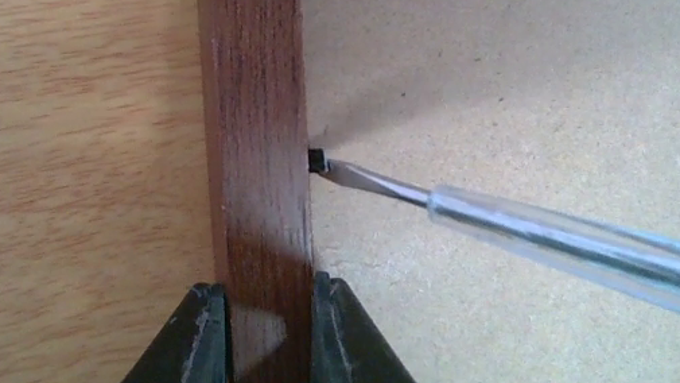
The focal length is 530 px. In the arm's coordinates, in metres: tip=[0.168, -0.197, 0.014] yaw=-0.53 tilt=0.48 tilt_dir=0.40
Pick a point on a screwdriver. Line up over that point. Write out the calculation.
Screwdriver: pixel (655, 269)
Spot straight below the gripper: (269, 311)
Offset right in the image ≈ 0.098 m
Offset up in the image ≈ -0.003 m
Image right, in the arm's axes = (cos(yaw), sin(yaw)) = (cos(-0.53), sin(-0.53)) = (0.863, -0.506)
Image up, in the arm's axes = (-sin(yaw), cos(yaw)) = (0.506, 0.863)
Move = offset right × image right + offset up × image up = 0.098 × (0.863, -0.506) + (-0.003) × (0.506, 0.863) = (0.083, -0.052) m
Goal = tip + move = (0.168, -0.197) + (0.083, -0.052) = (0.251, -0.249) m
Length of the move = √(0.083² + (-0.052)²) = 0.098 m
Already lined up (within 0.02 m)? 0.098 ≥ 0.02, so no
